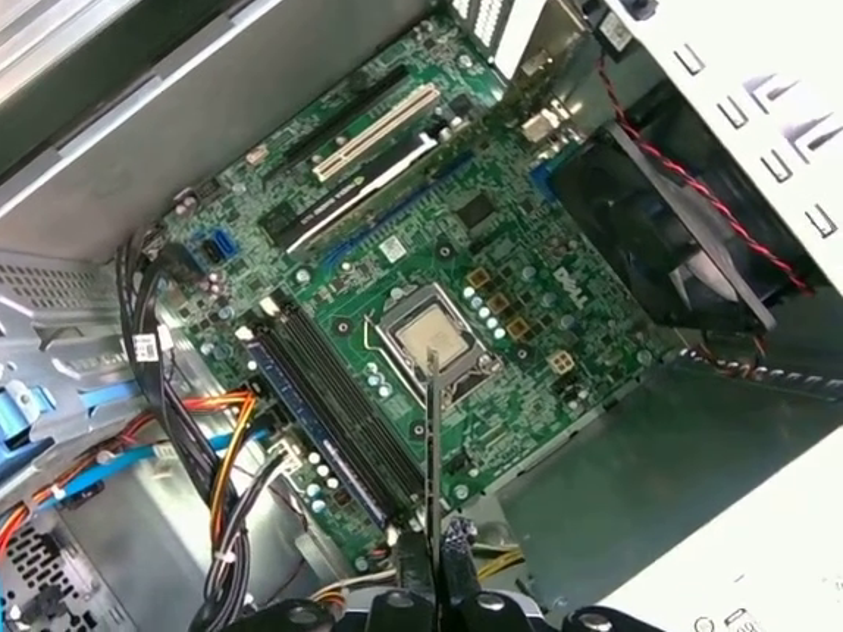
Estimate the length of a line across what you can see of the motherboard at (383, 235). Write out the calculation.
True size ≈ 24.5 cm
Endpoints: (300, 113), (534, 457)
Size in pixels = √((534 - 300)² + (457 - 113)²) = 416 px
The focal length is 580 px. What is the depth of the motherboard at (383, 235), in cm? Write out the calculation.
Depth = focal length × true size / size in pixels = 580 × 24.5 / 416 = 34.2 cm
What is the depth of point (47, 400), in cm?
22.8
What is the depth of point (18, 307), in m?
0.25
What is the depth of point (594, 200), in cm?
25.5
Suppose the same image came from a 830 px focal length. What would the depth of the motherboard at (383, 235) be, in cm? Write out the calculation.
Depth = focal length × true size / size in pixels = 830 × 24.5 / 416 = 48.9 cm
